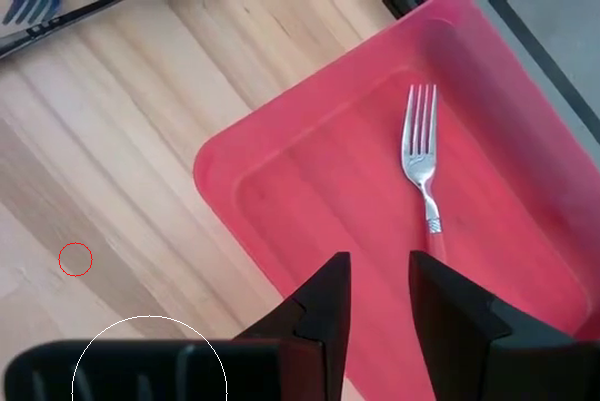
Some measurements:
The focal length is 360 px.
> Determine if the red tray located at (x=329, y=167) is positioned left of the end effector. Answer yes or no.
yes
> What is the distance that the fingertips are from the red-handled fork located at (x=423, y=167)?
15.4 cm
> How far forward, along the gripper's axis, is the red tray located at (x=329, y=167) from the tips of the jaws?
13.9 cm
